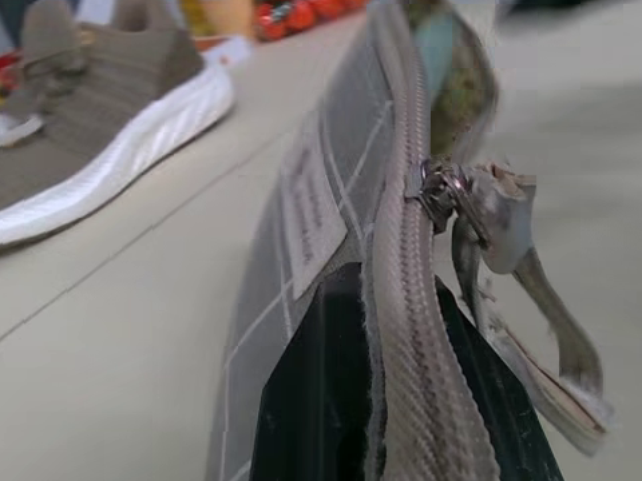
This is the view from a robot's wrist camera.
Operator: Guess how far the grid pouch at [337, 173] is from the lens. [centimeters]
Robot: 12.3 centimetres
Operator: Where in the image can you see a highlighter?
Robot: not in frame
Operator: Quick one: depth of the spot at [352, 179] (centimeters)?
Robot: 11.4 centimetres
